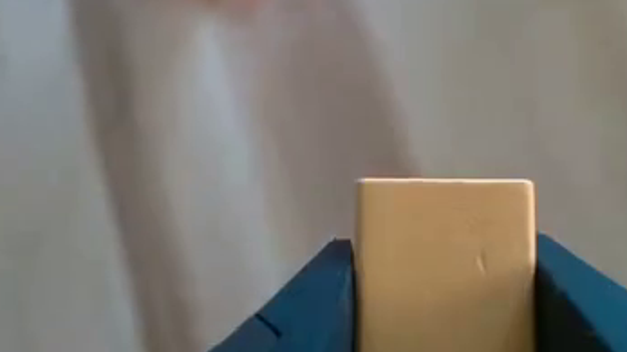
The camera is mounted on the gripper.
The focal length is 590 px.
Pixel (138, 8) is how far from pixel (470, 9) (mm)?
105 millimeters
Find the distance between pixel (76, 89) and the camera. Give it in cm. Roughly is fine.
19 centimeters
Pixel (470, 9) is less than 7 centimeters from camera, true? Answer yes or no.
no
